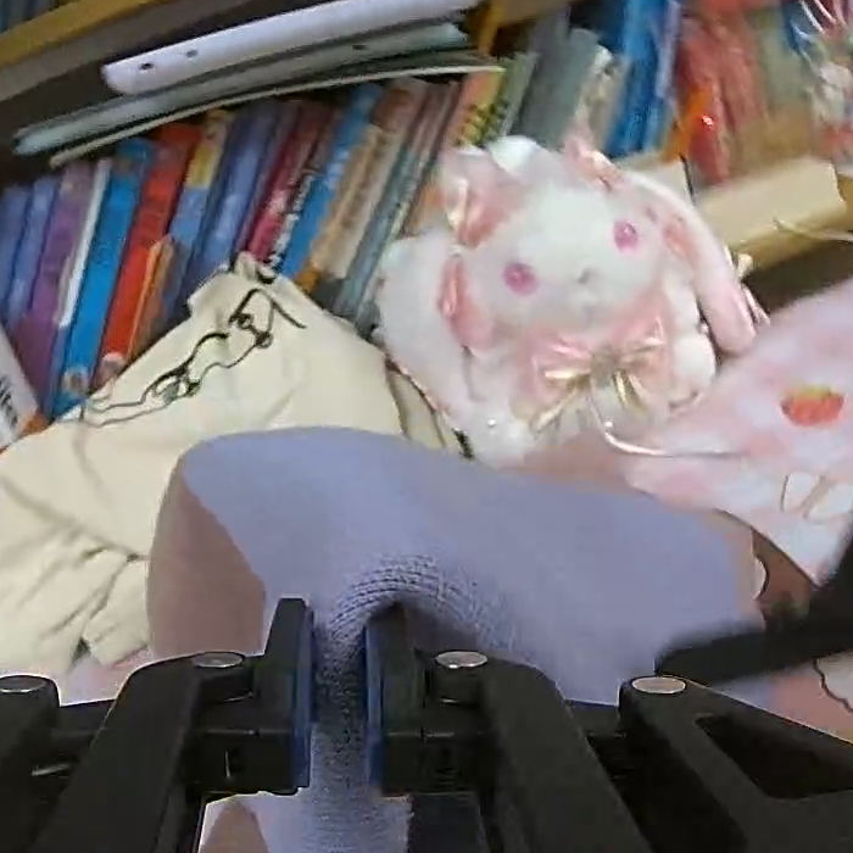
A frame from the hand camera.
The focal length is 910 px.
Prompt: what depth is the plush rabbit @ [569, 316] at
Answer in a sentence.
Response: The camera is separated from the plush rabbit @ [569, 316] by 475 mm.

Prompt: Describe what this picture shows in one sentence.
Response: A black gripper pinches a lavender piece of fabric in front of a white and pink plush rabbit, a cream cloth item and shelves packed with colourful books.

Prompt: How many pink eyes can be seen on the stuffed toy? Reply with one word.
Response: Two

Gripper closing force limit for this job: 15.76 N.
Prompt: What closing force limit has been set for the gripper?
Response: The gripper's closing force limit is 15.76 N.

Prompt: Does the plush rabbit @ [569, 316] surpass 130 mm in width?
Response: Yes.

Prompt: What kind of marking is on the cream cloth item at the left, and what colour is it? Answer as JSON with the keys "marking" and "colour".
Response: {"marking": "line drawing", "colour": "black"}

